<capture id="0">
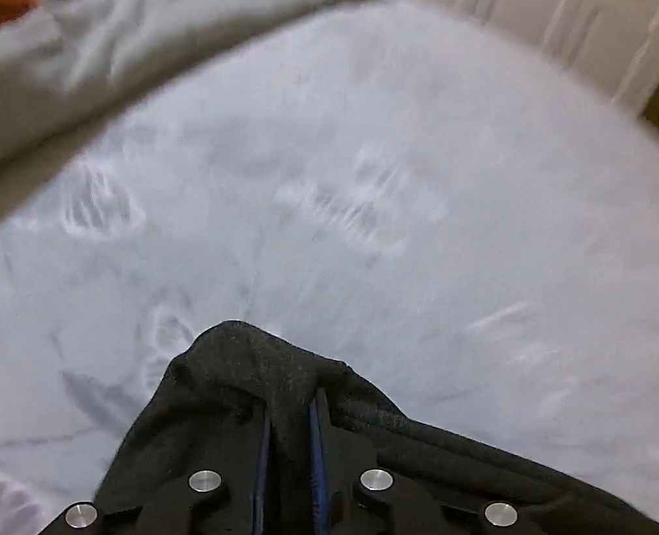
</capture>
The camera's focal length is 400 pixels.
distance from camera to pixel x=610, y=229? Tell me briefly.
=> Roughly 389 mm.
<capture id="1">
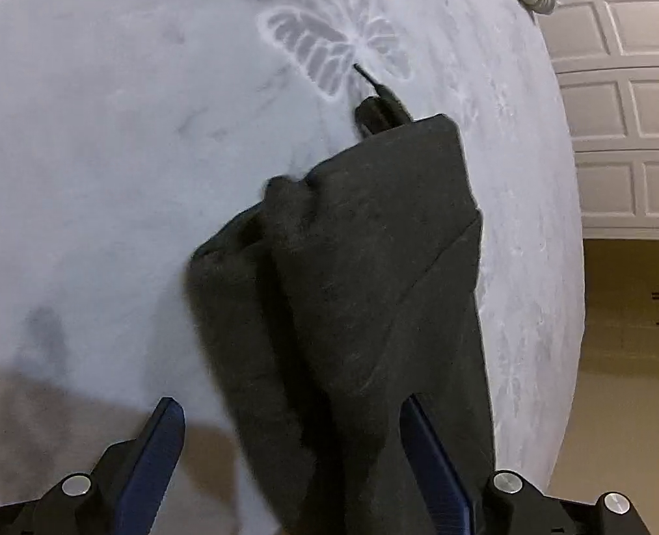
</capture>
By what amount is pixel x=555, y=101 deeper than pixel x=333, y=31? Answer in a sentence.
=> Pixel x=555, y=101 is 840 mm farther back.
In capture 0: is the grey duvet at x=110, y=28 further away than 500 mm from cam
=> no
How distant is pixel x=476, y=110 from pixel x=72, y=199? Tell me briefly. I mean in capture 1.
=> Estimated: 378 mm.
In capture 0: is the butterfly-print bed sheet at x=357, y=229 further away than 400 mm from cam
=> no
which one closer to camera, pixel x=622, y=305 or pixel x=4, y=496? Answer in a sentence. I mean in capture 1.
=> Pixel x=4, y=496 is closer to the camera.
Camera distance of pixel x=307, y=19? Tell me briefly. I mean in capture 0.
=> Somewhere near 613 mm.
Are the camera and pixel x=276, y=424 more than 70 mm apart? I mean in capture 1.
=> yes
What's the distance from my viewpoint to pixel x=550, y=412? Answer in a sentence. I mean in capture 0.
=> The depth is 214 mm.
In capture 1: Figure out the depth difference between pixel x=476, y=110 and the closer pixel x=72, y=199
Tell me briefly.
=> 276 mm.
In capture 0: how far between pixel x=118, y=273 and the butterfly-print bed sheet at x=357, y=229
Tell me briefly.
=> Somewhere around 158 mm.
